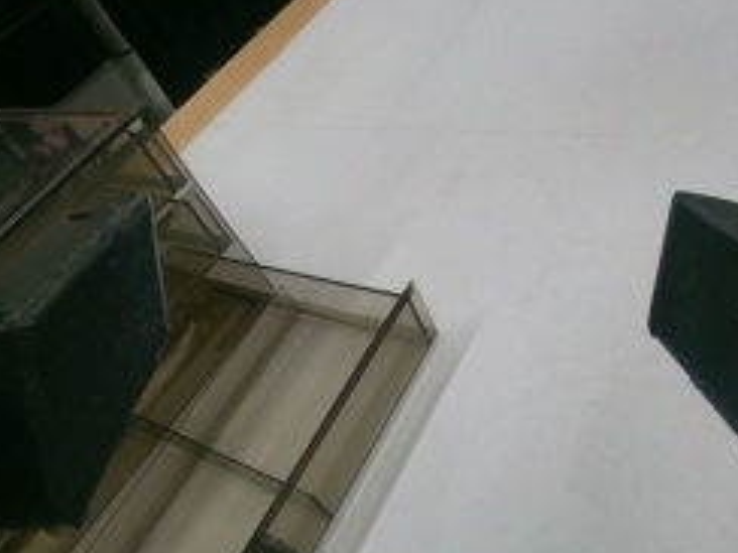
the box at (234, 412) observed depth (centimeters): 32.8
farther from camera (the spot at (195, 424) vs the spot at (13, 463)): spot at (195, 424)
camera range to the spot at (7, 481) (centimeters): 7.2
